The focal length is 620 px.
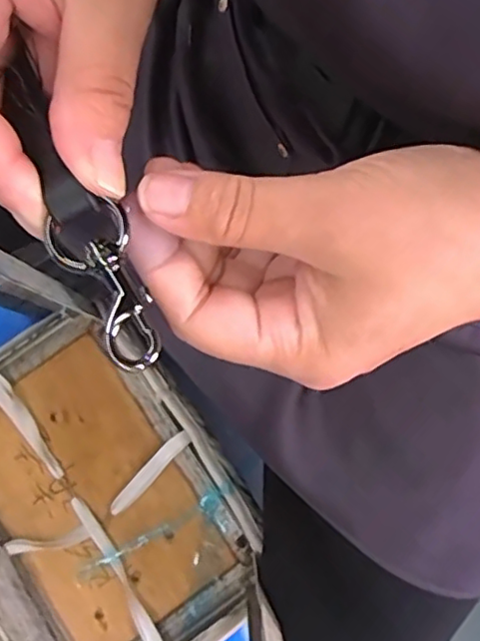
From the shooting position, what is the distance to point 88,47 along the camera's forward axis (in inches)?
6.15

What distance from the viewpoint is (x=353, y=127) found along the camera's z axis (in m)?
0.29

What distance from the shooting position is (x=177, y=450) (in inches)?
24.42

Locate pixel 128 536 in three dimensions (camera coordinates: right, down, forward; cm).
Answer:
(-10.9, 20.8, 63.3)

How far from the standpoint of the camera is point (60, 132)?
16.0cm

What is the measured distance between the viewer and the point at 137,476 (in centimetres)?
63.0

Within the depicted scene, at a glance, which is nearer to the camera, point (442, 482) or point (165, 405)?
point (442, 482)

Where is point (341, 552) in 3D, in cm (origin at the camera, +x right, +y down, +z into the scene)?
(8.7, 19.5, 55.3)

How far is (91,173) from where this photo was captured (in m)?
0.16

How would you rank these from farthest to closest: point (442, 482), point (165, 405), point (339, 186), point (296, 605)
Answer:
point (165, 405)
point (296, 605)
point (442, 482)
point (339, 186)

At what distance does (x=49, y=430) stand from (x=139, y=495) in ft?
0.38

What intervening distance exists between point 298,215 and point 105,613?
1.943 ft

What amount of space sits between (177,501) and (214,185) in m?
0.51

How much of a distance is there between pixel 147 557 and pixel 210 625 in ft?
0.28

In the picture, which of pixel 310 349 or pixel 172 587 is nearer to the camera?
pixel 310 349

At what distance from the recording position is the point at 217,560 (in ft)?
2.09

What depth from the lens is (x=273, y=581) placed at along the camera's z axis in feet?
1.85

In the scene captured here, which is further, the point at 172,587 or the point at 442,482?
the point at 172,587

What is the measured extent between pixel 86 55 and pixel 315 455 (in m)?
0.33

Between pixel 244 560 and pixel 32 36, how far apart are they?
22.09 inches

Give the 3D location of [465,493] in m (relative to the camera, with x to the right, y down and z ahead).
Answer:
(0.138, 0.104, 0.392)

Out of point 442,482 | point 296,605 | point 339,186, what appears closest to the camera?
point 339,186

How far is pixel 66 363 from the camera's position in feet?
2.17
